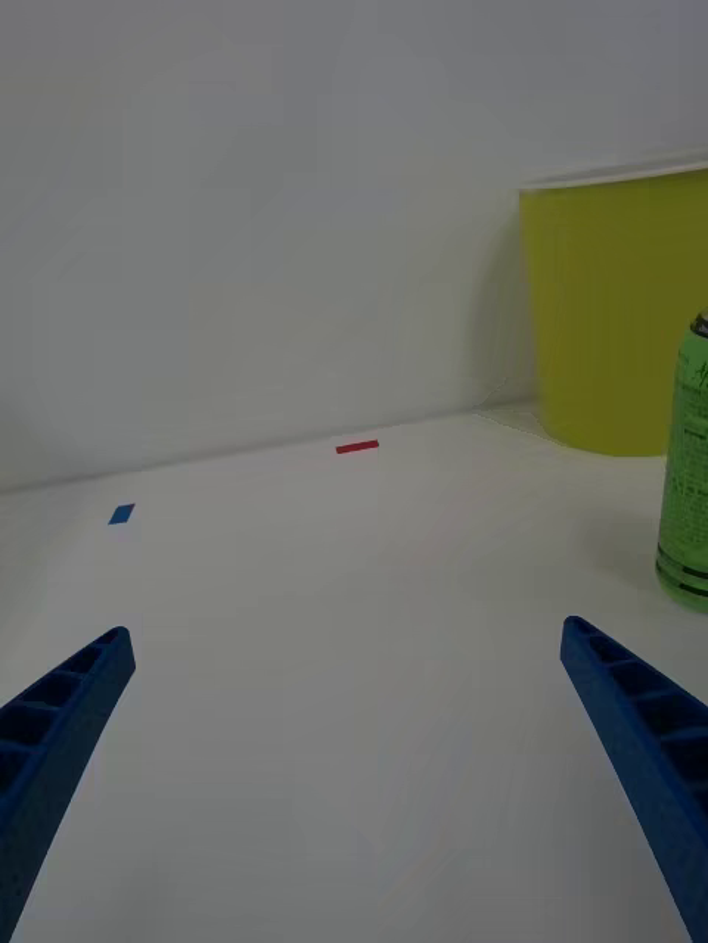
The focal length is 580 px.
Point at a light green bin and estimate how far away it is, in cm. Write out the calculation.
Location: (621, 326)
Opposite edges: (614, 183), (614, 454)
Size in pixels = 454 - 183 = 271 px
Real size ≈ 22.4 cm
Depth = focal length × real size / size in pixels = 580 × 22.4 / 271 = 47.9 cm
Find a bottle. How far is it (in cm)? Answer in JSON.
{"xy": [683, 469], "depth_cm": 31.1}
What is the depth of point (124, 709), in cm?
34.0
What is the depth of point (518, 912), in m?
0.21
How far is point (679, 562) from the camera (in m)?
0.34
